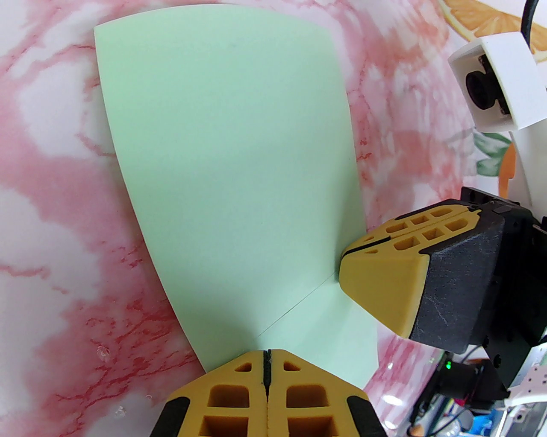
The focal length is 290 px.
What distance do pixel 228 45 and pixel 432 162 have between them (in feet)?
0.671

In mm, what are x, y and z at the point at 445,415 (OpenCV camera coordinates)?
(560, 609, 583)

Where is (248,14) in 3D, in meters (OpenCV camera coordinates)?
(-0.006, -0.072, 0.081)

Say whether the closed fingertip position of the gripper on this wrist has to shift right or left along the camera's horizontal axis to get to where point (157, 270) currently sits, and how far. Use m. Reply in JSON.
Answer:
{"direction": "left", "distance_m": 0.022}

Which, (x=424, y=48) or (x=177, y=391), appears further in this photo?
(x=424, y=48)

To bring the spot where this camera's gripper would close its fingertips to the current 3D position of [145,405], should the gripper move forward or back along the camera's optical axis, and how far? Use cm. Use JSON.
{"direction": "back", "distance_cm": 2.6}

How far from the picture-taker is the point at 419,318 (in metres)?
0.091

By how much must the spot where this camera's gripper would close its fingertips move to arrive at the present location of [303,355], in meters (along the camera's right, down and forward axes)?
(0.021, 0.011, 0.018)

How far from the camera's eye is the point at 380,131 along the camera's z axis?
14.3cm

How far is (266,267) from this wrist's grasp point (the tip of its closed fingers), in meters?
0.031

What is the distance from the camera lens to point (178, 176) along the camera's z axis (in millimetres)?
71

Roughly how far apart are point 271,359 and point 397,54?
207 mm

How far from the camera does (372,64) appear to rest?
0.452ft

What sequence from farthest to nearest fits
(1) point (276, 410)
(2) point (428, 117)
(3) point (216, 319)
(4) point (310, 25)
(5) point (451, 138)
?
(5) point (451, 138)
(2) point (428, 117)
(4) point (310, 25)
(3) point (216, 319)
(1) point (276, 410)

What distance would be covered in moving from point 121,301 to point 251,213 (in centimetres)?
4.6

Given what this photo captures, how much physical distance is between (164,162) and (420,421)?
0.484 meters

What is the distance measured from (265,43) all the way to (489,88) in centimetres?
9.4

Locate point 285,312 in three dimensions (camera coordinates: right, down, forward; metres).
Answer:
(0.007, 0.033, 0.100)

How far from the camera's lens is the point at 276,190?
0.094m

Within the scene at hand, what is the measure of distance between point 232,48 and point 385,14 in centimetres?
16.6

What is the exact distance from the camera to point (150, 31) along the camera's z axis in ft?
0.197

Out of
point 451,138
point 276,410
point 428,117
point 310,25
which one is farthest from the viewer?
point 451,138

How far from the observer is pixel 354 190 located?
0.125m

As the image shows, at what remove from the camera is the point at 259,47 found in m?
0.085

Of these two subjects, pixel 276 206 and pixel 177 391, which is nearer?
pixel 177 391

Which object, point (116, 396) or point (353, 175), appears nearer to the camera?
point (116, 396)

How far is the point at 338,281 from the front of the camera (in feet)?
0.399
